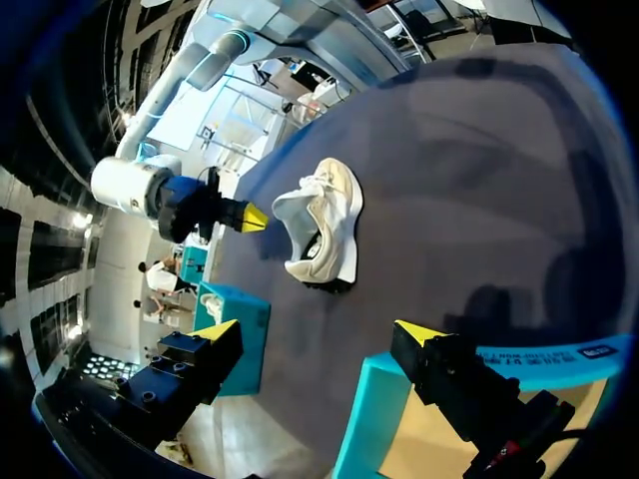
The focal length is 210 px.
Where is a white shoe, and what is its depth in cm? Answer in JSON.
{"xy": [318, 214], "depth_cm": 35.3}
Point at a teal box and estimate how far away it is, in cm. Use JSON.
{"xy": [194, 258], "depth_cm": 144.4}
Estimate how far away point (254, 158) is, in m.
3.118
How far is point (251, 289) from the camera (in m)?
0.682
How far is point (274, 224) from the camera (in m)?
0.676
